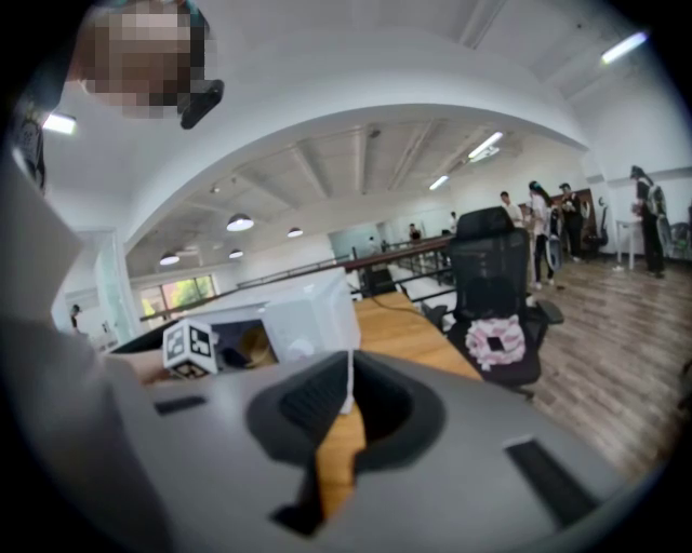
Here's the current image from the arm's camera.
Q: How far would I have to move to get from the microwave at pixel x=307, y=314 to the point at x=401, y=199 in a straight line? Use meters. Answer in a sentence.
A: The real-world distance between the microwave at pixel x=307, y=314 and the point at x=401, y=199 is approximately 5.83 m.
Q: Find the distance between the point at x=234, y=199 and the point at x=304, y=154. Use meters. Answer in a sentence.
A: Taking depth into account, the point at x=234, y=199 and the point at x=304, y=154 are 2.44 m apart.
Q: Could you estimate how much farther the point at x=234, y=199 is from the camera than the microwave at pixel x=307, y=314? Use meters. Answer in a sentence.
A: The front-to-back separation from the microwave at pixel x=307, y=314 back to the point at x=234, y=199 is 3.72 m.
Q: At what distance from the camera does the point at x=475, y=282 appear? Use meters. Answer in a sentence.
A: The camera is separated from the point at x=475, y=282 by 0.87 m.
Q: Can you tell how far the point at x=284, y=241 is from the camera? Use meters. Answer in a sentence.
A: Along the camera's viewing axis, the point at x=284, y=241 is 5.40 m out.
